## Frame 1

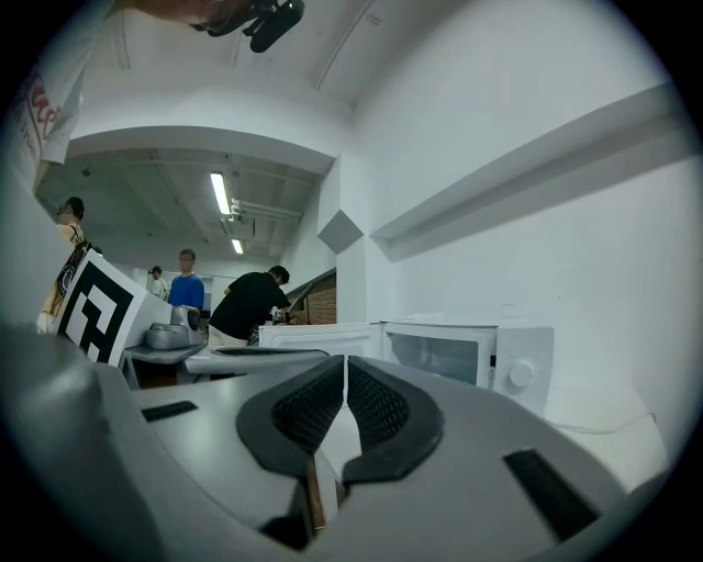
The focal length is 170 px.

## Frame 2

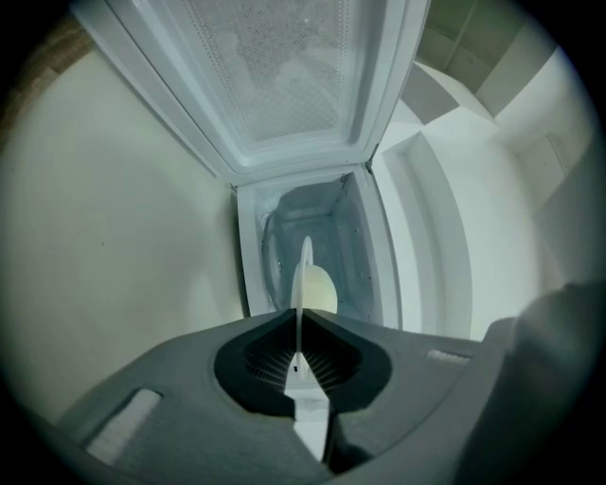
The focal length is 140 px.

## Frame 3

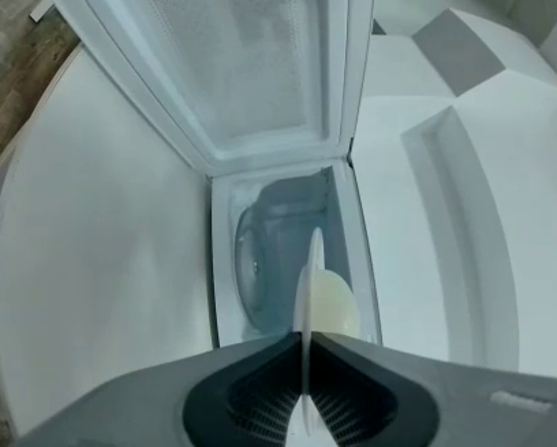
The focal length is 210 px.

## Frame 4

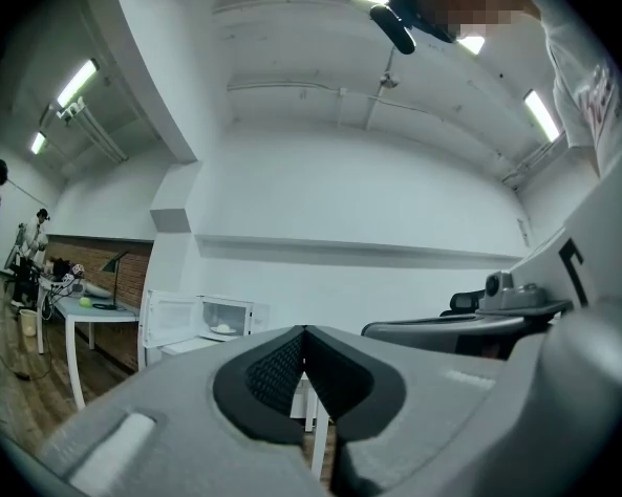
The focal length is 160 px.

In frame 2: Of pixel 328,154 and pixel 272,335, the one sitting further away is pixel 328,154.
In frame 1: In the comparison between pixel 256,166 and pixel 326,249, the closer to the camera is pixel 326,249.
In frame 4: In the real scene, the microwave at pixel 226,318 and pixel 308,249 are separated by 0.85m, point to point.
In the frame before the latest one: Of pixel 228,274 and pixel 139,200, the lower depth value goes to pixel 139,200.
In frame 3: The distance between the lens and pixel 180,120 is 0.23m.
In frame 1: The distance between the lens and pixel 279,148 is 0.98m.
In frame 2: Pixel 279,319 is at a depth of 0.09m.
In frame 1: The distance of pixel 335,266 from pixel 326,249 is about 0.34m.
